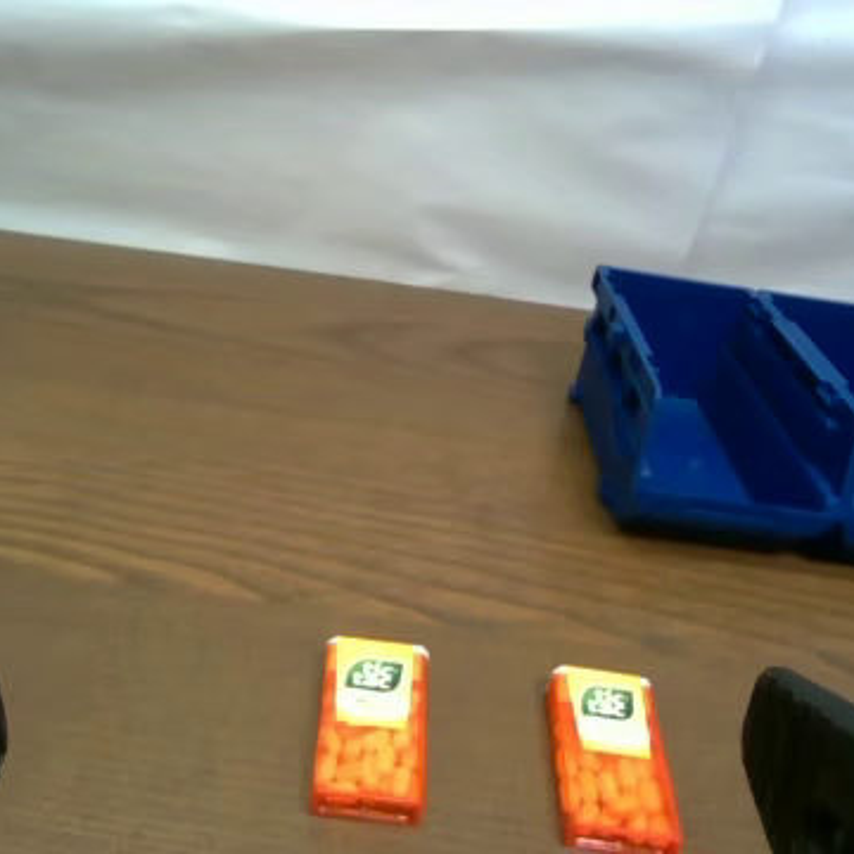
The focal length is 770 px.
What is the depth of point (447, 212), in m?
0.57
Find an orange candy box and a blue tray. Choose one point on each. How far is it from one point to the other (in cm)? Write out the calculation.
Orange candy box: pixel (620, 817), depth ~ 25.0 cm
Blue tray: pixel (724, 418), depth ~ 45.9 cm
Gap in the image plane ~ 18.9 cm
Depth gap = 45.9 - 25.0 = 20.9 cm
Straight-line distance = sqrt(gap in the image plane**2 + depth gap**2) = sqrt(18.9**2 + 20.9**2) = 28.2 cm
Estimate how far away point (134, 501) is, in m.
0.36
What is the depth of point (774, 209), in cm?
54.8
